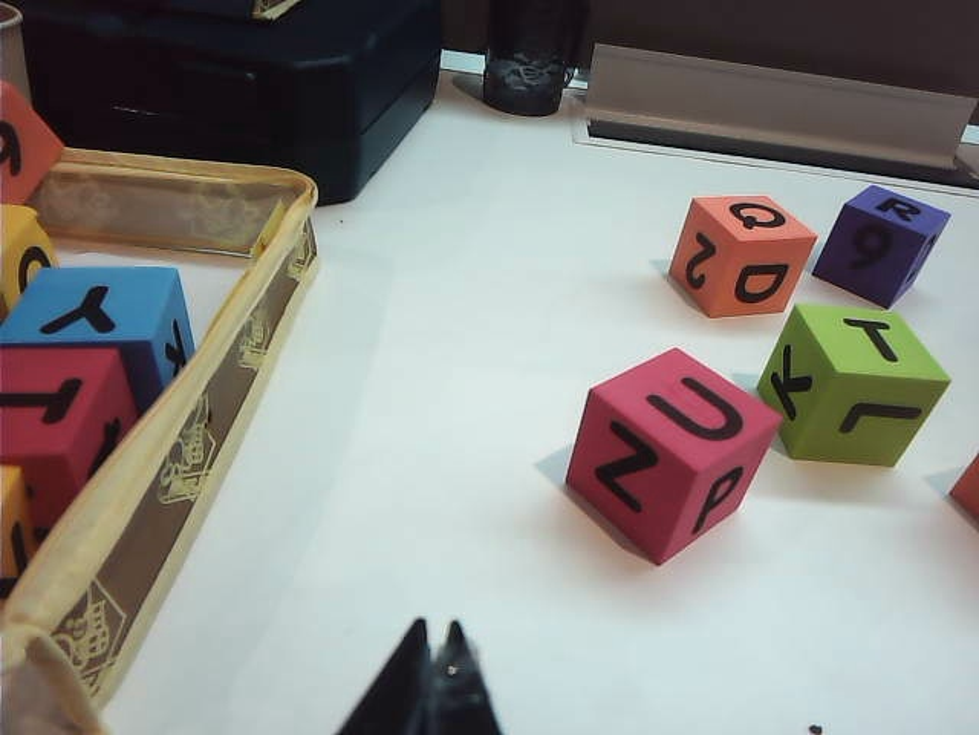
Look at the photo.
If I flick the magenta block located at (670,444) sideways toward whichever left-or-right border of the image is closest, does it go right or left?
right
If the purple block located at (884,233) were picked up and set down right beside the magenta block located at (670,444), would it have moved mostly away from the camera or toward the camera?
toward the camera
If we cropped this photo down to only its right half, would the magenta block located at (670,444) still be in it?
yes
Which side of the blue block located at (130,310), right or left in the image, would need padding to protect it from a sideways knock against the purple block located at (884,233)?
right
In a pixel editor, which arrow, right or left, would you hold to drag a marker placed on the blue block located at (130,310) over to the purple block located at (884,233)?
right
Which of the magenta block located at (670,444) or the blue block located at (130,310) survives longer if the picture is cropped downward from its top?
the magenta block
